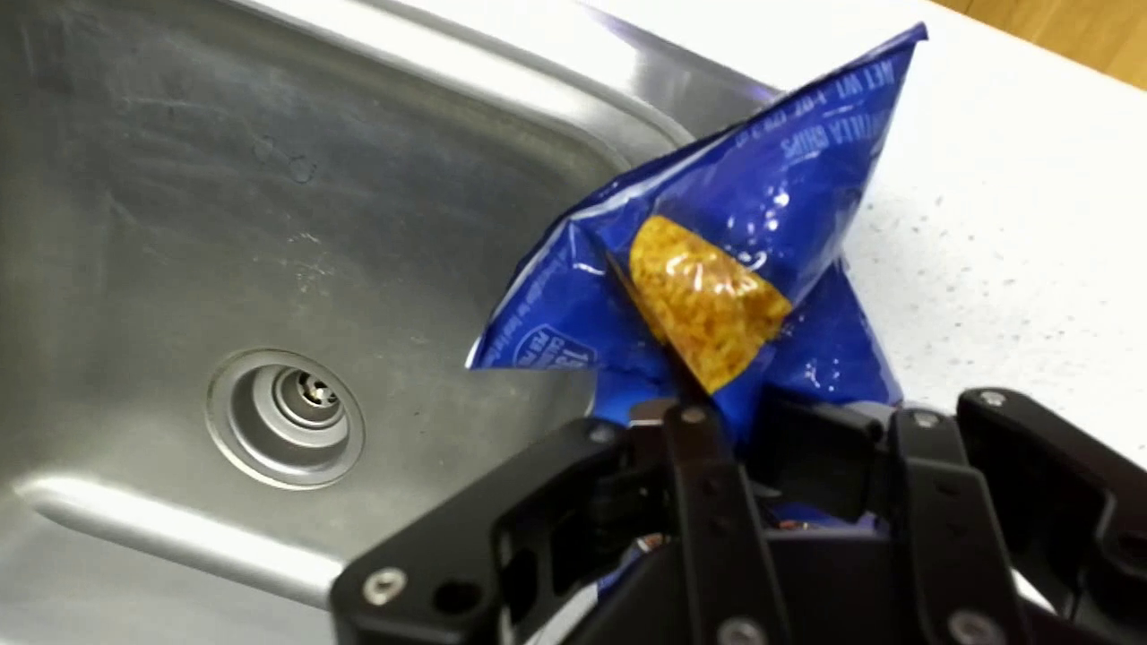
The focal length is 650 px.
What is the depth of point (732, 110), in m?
0.229
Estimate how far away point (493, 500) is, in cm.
10.2
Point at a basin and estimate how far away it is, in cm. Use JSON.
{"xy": [292, 164], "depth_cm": 38.3}
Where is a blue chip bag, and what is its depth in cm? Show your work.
Location: (722, 220)
Endpoints: (673, 152), (793, 389)
Size in pixels = √((793 - 673)² + (389 - 152)²) = 266 px
True size ≈ 5.8 cm
Depth = focal length × true size / size in pixels = 650 × 5.8 / 266 = 14.2 cm
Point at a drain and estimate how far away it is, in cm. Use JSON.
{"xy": [284, 417], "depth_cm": 49.5}
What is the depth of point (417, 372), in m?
0.436
